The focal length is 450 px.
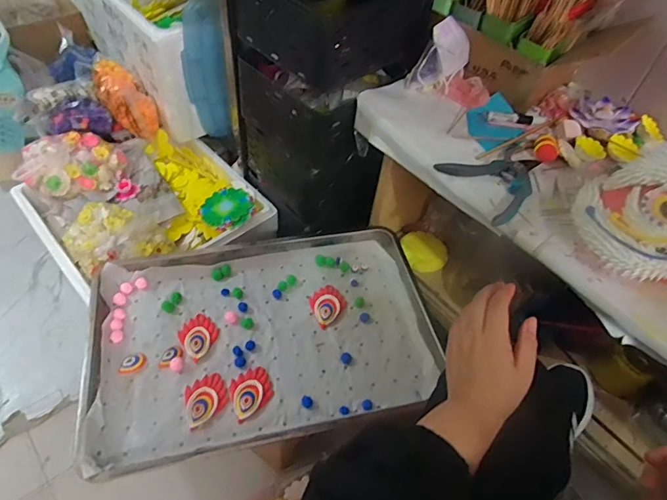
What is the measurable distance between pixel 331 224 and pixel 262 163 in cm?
23.0

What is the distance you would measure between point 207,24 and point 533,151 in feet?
2.532

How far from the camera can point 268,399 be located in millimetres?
766

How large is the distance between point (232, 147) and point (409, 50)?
0.627 metres

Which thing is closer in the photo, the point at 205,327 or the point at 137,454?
the point at 137,454

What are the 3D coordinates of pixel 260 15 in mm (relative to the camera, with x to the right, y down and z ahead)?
(-128, -414, 801)

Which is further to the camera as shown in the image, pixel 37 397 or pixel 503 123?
pixel 37 397

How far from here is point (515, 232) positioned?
0.687 metres

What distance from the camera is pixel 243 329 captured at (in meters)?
0.836

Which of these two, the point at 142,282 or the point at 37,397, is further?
the point at 37,397

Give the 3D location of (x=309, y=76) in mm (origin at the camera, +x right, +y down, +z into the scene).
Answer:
(-42, -303, 793)

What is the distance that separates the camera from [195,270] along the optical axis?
0.912 m

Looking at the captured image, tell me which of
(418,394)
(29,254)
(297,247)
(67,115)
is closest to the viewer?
(418,394)

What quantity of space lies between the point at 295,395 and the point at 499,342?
42.2 centimetres

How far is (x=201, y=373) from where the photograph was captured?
0.779 meters

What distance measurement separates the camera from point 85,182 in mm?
1105

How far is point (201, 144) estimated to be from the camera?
1270 mm

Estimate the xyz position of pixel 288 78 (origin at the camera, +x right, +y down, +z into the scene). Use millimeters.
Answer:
(-92, -350, 926)

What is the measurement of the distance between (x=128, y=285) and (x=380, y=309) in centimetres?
49.0

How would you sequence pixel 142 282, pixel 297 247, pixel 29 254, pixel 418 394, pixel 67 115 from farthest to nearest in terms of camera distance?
1. pixel 29 254
2. pixel 67 115
3. pixel 297 247
4. pixel 142 282
5. pixel 418 394

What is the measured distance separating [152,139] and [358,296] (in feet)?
2.541

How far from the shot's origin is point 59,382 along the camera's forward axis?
40.40 inches

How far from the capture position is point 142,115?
117.4 centimetres
